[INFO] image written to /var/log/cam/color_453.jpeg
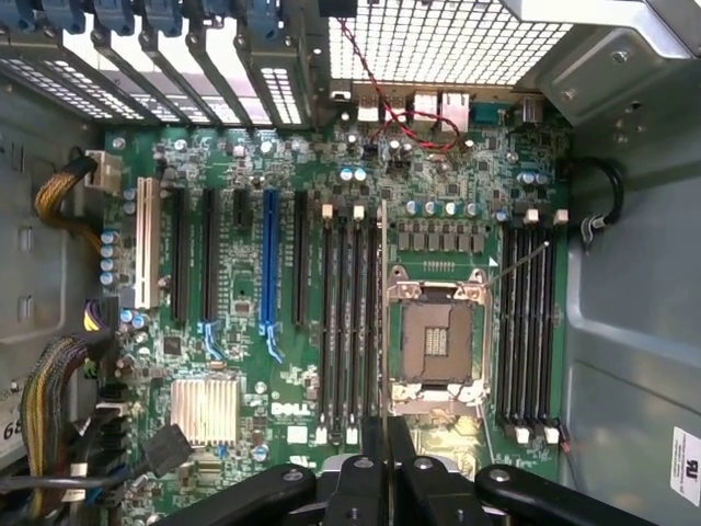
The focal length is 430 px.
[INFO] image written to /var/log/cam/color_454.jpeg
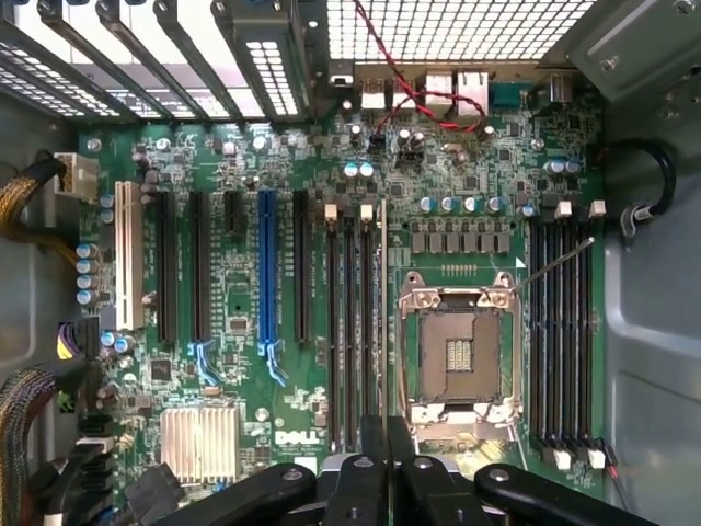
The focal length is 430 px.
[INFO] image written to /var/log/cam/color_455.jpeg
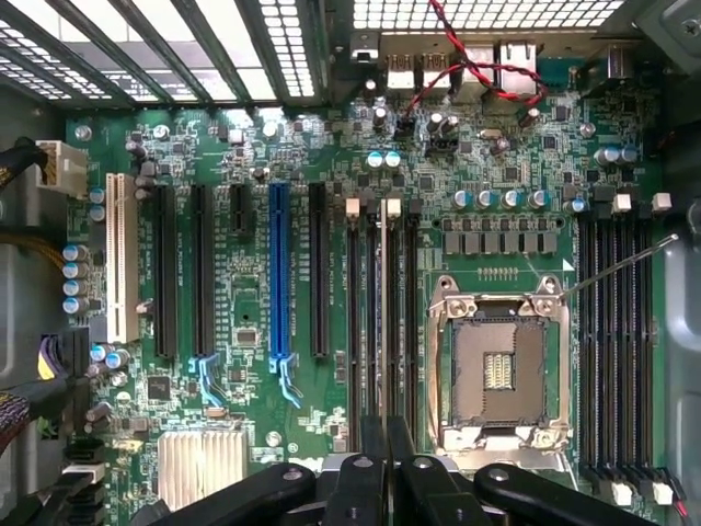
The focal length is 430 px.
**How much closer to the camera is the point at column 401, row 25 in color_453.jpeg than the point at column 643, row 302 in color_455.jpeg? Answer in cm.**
3.5 cm

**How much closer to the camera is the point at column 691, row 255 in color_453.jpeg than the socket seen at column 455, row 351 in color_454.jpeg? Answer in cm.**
6.7 cm

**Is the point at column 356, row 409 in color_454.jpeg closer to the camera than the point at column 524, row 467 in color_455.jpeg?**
Nope

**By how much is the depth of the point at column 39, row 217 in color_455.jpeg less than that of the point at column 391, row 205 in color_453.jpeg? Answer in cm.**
7.9 cm

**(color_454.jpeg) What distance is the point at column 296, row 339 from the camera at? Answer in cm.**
25.8 cm

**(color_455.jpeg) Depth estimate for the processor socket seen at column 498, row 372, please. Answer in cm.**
23.1 cm

